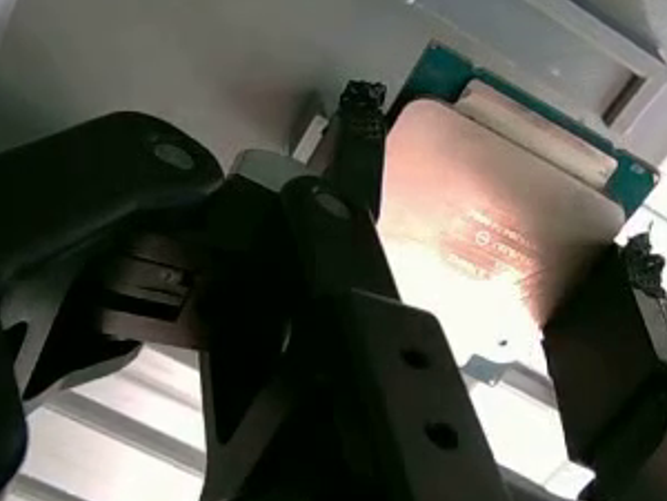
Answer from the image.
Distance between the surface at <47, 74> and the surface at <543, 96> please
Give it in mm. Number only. 110
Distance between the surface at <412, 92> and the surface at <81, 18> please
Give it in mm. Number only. 88
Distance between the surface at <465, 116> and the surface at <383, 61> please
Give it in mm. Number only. 57
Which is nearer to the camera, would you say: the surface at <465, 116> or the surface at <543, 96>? surface at <465, 116>
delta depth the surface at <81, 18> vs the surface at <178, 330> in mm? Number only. 81
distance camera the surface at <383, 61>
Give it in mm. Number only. 193
